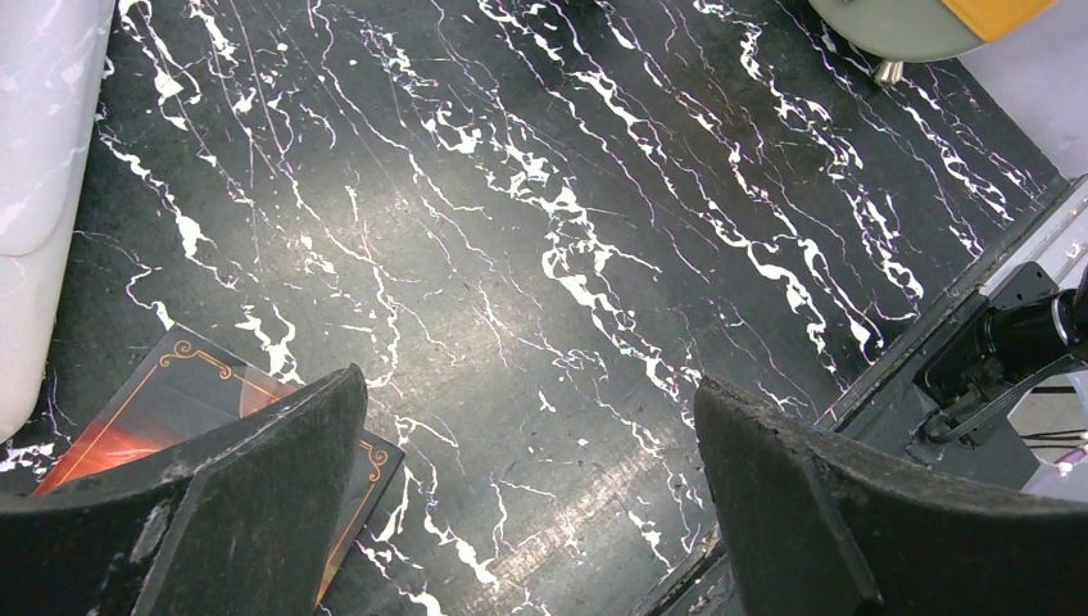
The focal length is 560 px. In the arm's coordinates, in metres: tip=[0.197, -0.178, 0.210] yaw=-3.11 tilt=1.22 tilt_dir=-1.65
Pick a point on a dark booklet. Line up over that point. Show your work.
Dark booklet: pixel (194, 388)
Where the gripper would land: (441, 449)
Error right in the picture ~ -0.136 m
Error up in the picture ~ 0.026 m
Picture right, in the arm's axes = (cos(yaw), sin(yaw)) = (cos(-3.11), sin(-3.11)) = (-1.000, -0.032)
Picture up, in the arm's axes = (-sin(yaw), cos(yaw)) = (0.032, -1.000)
Move = error right * picture right + error up * picture up = -0.136 * (-1.000, -0.032) + 0.026 * (0.032, -1.000) = (0.137, -0.022) m
Target = tip + move = (0.197, -0.178) + (0.137, -0.022) = (0.334, -0.200) m
Length of the move = sqrt(0.137**2 + (-0.022)**2) = 0.139 m
Already lined up (within 0.02 m)? 0.139 >= 0.02, so no
